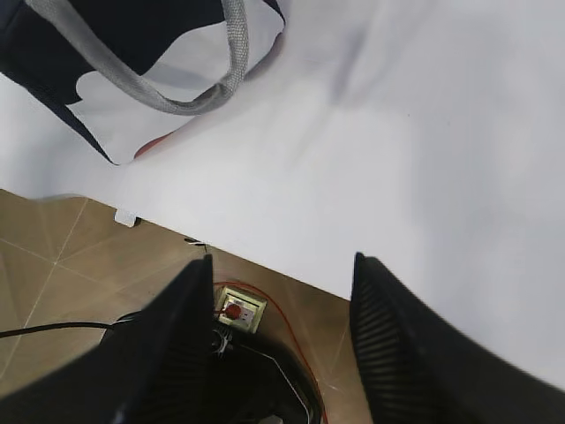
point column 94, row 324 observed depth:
124.7 centimeters.
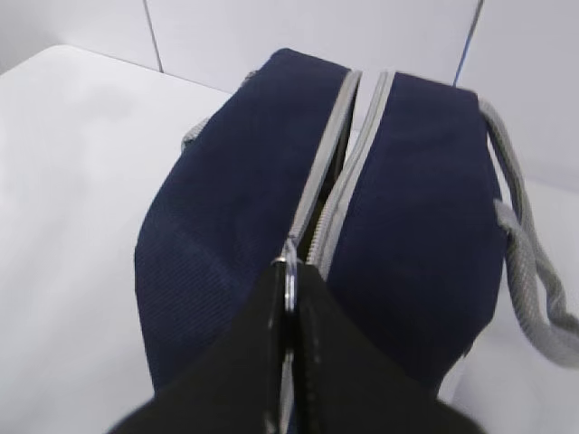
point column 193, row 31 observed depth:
56.4 centimeters.
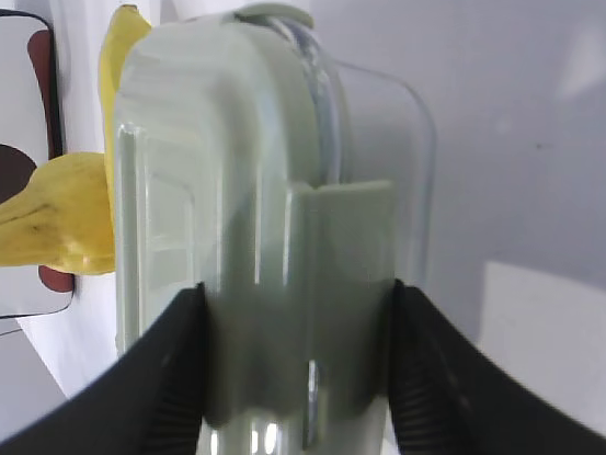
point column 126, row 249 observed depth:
15.1 centimeters.
